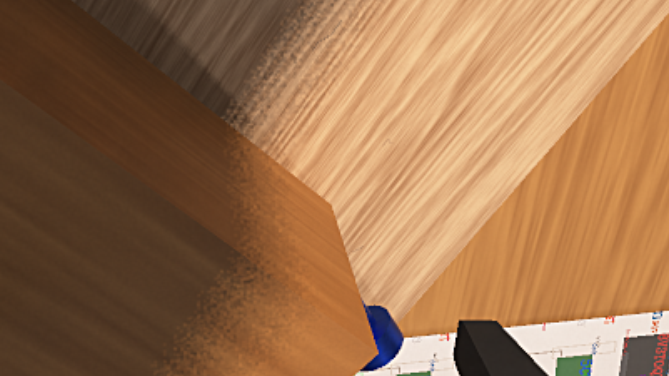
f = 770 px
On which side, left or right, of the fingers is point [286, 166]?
Right for point [286, 166].
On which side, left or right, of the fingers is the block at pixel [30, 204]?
Left for the block at pixel [30, 204].
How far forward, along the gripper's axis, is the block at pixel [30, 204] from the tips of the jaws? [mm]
That'd be 7 mm.
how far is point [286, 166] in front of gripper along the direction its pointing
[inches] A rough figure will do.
3 in from the fingertips.
